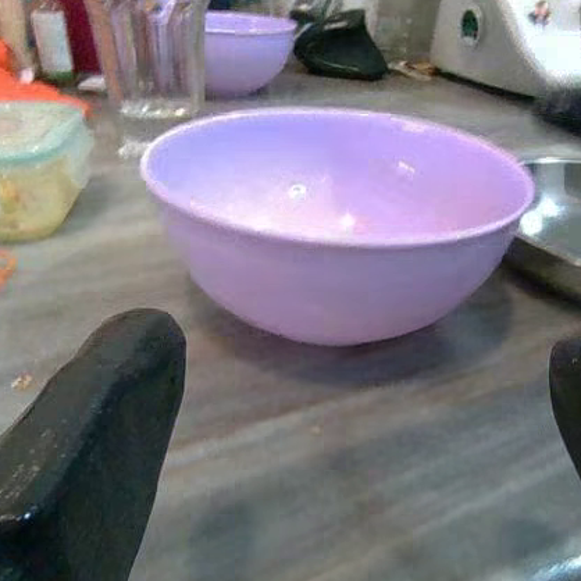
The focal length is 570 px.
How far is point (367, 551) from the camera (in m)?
0.147
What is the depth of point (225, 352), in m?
0.211
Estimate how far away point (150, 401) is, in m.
0.083
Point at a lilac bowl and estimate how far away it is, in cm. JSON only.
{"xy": [310, 257], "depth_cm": 15.6}
